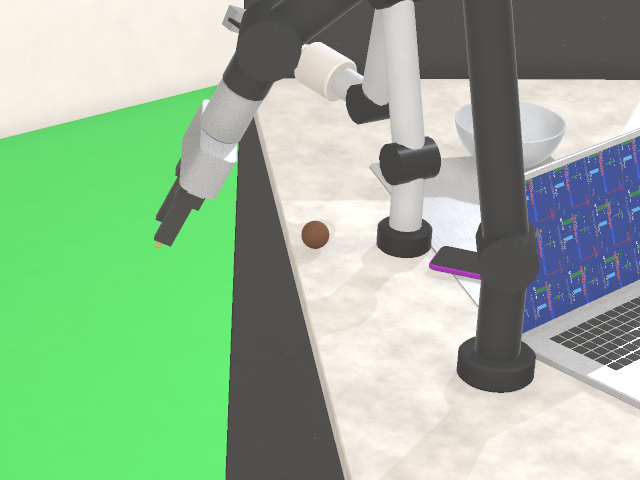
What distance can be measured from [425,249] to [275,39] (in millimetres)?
658

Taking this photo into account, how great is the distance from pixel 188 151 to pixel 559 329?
1.920 ft

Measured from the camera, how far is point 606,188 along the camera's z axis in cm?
299.8

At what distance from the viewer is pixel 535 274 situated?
106.99 inches

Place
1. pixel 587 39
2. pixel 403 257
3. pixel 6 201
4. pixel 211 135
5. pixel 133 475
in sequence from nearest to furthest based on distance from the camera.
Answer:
1. pixel 211 135
2. pixel 403 257
3. pixel 587 39
4. pixel 133 475
5. pixel 6 201

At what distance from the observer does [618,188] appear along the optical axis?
9.894ft

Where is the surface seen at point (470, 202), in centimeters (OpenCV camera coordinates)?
(22.5, -5.6, 330.1)

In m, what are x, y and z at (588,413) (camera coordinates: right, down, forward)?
(0.334, 0.216, 2.749)

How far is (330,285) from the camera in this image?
303.3 centimetres

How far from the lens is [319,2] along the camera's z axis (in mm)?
2555

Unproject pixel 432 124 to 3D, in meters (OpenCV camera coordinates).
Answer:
(0.182, -0.187, 3.578)

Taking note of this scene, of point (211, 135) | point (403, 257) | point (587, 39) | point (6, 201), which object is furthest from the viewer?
point (6, 201)

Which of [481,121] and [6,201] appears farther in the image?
[6,201]

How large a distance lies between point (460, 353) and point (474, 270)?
0.290 metres

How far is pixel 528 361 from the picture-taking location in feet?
9.154

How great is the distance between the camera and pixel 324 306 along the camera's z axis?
2.975 meters

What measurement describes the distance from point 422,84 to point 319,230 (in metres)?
0.694

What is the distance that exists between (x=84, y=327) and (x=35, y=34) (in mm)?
1132

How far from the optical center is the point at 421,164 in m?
3.073

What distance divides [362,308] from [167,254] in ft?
7.116

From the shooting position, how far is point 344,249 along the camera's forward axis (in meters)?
3.138

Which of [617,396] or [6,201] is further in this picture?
[6,201]
